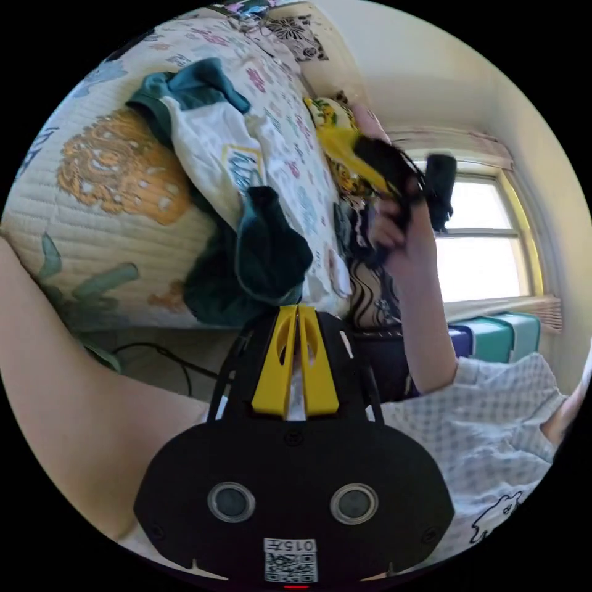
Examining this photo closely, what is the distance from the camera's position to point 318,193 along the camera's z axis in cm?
84.8

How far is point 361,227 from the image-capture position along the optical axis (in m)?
1.15

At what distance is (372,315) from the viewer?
1391 mm

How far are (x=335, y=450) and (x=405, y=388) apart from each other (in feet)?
3.97

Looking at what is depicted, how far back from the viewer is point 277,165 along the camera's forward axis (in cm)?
46.3

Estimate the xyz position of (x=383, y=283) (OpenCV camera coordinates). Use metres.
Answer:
(0.771, -0.171, 1.449)

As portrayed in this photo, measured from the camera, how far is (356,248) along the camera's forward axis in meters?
1.23

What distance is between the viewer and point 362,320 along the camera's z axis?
140.5 cm

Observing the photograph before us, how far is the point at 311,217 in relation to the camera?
0.71 m

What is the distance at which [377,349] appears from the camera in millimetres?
996

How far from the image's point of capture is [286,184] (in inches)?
20.27

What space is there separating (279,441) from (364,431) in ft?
0.10

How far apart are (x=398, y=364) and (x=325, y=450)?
3.751ft

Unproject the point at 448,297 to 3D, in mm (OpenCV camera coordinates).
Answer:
(1875, -59, 1680)

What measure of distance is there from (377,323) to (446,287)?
4.202ft

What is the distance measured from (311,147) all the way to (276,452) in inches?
51.89

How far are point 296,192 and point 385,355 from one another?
1009 millimetres

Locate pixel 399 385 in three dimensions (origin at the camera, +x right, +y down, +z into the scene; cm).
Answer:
(64.4, 52.9, 92.4)
